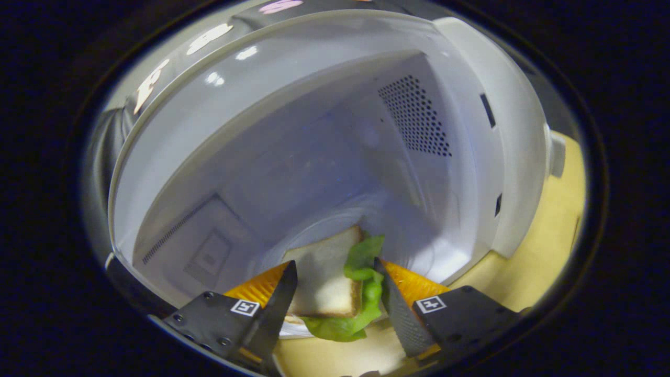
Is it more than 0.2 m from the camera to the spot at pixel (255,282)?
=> no
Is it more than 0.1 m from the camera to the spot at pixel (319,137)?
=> yes
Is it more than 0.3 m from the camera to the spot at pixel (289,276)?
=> no
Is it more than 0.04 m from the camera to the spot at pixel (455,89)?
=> yes
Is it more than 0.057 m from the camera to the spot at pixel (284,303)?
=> yes
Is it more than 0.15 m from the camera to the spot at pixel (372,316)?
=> no
